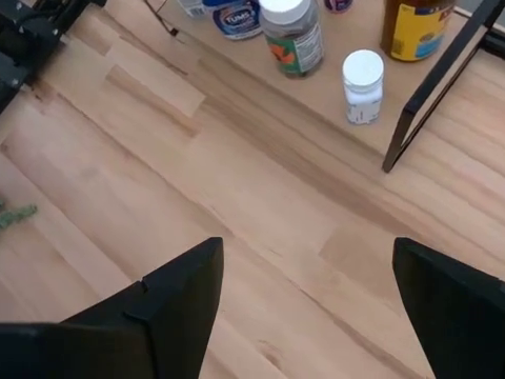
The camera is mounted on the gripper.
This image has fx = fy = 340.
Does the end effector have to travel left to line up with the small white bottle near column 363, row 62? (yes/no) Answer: No
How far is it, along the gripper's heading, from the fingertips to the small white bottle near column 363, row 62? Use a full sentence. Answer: The small white bottle near column 363, row 62 lies ahead of the gripper tips, along the gripper axis, by 260 mm.
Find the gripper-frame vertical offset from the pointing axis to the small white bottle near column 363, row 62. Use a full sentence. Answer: For the arm to point straight at the small white bottle near column 363, row 62, its up/down shift in gripper coordinates is 56 mm up.
